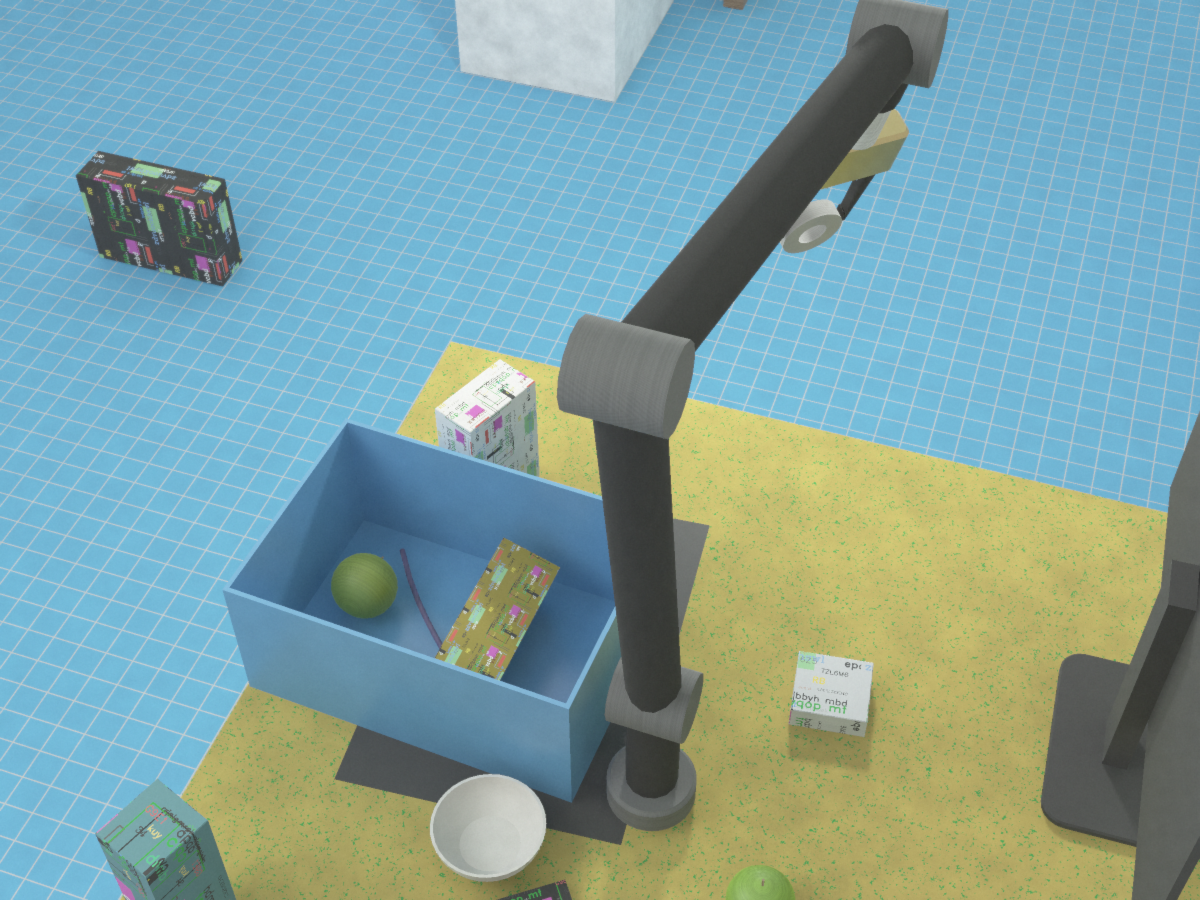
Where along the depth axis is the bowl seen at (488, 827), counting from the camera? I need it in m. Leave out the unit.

1.63

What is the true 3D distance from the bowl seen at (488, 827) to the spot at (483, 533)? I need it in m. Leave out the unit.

0.35

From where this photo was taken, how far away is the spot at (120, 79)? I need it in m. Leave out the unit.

3.93

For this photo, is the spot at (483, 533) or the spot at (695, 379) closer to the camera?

spot at (483, 533)

